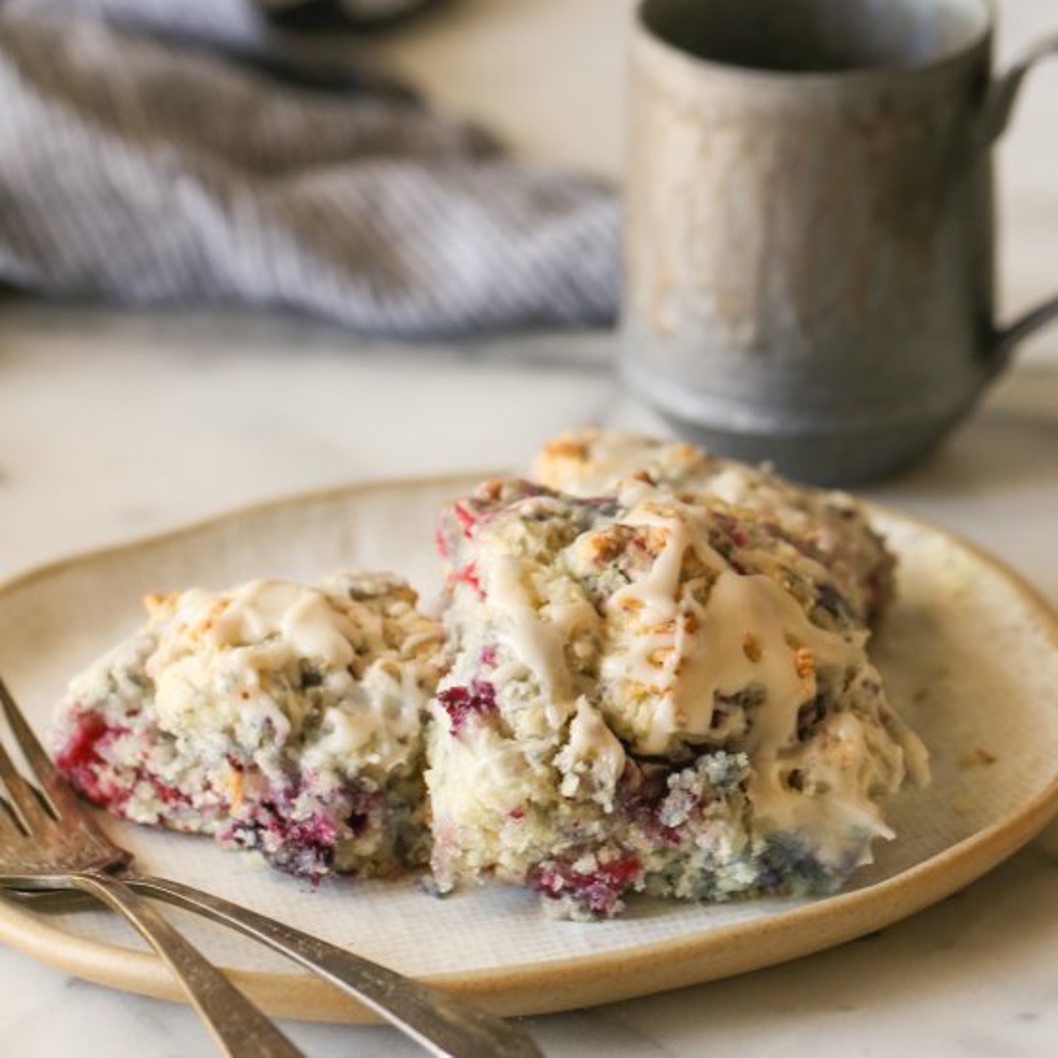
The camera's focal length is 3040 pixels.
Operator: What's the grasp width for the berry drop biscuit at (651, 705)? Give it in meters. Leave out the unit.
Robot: 0.080
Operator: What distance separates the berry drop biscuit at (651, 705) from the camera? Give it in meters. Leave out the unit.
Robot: 0.505
